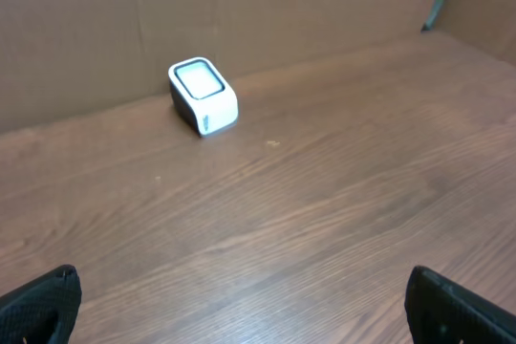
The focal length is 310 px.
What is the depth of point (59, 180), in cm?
49.4
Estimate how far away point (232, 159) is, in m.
0.538
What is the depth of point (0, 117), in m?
0.557
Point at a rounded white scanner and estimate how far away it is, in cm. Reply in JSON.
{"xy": [204, 96], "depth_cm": 54.8}
